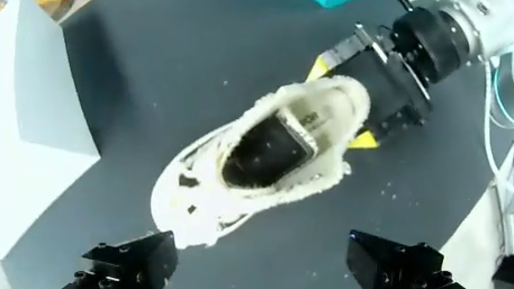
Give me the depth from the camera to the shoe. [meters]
0.201

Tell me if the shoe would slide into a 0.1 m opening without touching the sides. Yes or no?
yes

